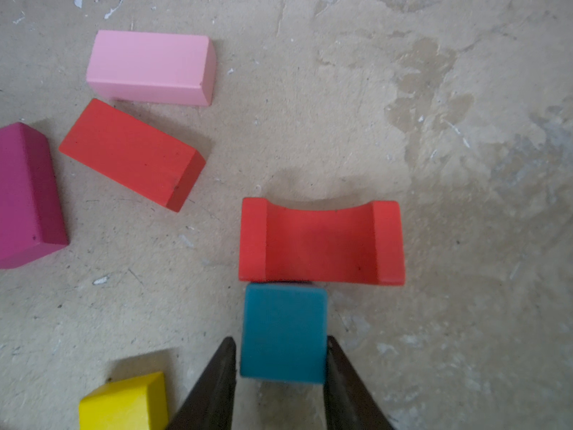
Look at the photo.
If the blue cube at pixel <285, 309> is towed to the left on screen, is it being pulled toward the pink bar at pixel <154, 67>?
yes

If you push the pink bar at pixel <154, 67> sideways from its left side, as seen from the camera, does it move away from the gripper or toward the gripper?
toward the gripper

